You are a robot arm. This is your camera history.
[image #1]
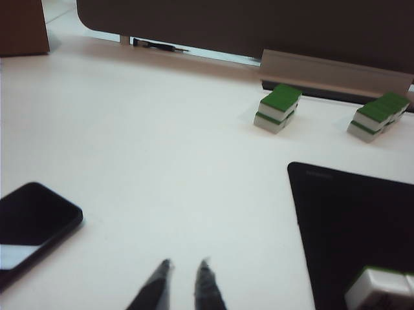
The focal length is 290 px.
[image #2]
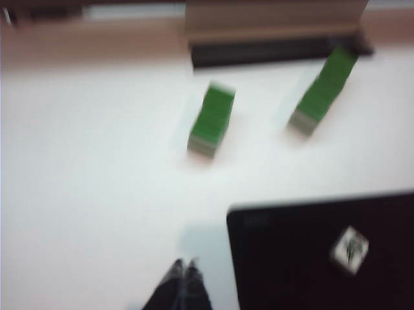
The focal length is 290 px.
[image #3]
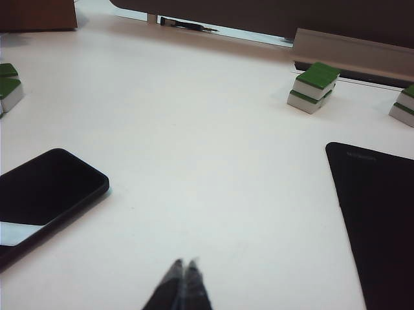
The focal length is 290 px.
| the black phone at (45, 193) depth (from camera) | 24 cm |
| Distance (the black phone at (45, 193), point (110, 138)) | 10 cm |
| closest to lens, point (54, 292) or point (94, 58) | point (54, 292) |
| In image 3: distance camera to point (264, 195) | 30 cm |
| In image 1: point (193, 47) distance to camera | 70 cm |
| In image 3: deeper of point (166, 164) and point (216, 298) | point (166, 164) |
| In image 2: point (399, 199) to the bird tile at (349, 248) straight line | 14 cm |
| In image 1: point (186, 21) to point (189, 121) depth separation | 20 cm |
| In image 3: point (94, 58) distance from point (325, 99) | 38 cm |
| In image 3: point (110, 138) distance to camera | 33 cm |
